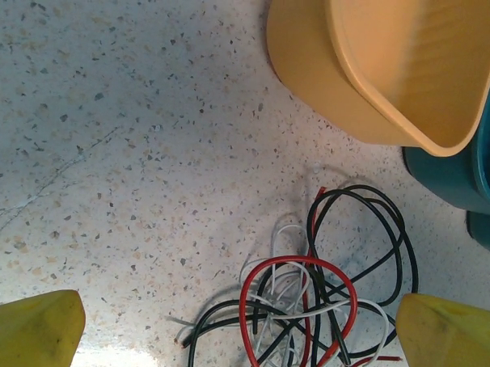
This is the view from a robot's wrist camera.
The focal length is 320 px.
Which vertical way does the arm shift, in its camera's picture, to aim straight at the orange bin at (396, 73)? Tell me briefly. Up in the wrist-cam view.
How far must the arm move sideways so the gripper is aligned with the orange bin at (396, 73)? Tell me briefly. Close to 13.0 centimetres right.
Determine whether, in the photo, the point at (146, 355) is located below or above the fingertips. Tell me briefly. The point at (146, 355) appears below the fingertips in the photo.
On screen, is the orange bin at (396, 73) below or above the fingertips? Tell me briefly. The orange bin at (396, 73) appears above the fingertips in the photo.
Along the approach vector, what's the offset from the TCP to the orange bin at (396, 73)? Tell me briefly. Roughly 21.3 centimetres ahead of the tips.
